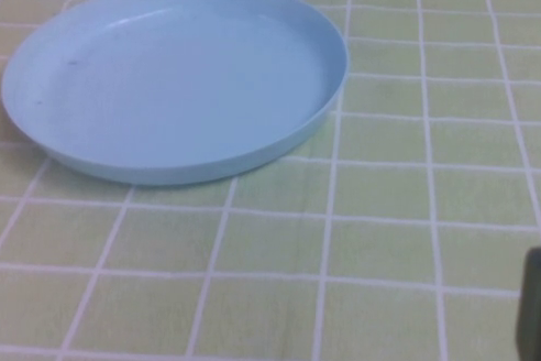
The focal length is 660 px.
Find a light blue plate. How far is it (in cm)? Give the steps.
Position in the image: (181, 83)
Opposite edges: (2, 83), (343, 83)
Size in the image = 343 - 2 = 341 px
Actual size ~ 17.8 cm
Depth = focal length * actual size / size in the image = 660 * 17.8 / 341 = 34.5 cm
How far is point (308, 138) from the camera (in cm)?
34.5
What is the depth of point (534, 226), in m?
0.305
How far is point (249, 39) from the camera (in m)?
0.407
